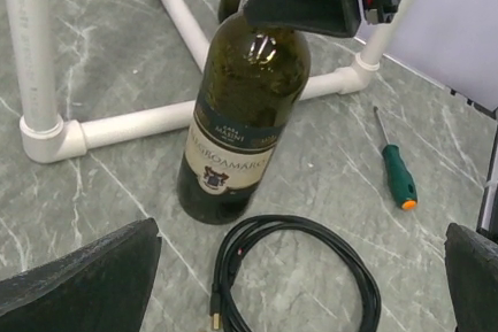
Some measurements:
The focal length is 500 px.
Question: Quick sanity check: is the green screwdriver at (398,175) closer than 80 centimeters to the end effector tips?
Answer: Yep

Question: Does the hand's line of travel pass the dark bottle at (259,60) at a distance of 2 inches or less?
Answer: Nope

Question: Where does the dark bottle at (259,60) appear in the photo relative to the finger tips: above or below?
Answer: Above

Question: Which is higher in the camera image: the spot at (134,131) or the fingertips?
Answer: The spot at (134,131)

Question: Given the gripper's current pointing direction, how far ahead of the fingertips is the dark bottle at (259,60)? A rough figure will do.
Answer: Roughly 19 centimeters

